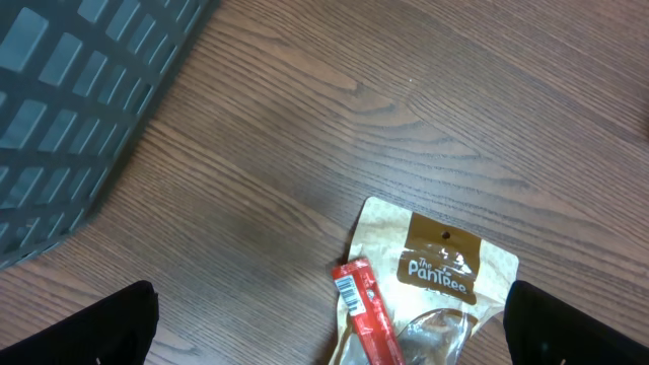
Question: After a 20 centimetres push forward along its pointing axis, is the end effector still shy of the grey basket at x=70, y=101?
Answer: no

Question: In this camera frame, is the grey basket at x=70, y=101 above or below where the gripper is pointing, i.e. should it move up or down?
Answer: up

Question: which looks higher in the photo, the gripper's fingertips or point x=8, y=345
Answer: the gripper's fingertips

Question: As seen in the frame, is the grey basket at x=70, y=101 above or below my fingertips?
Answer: above

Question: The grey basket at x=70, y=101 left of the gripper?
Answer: yes

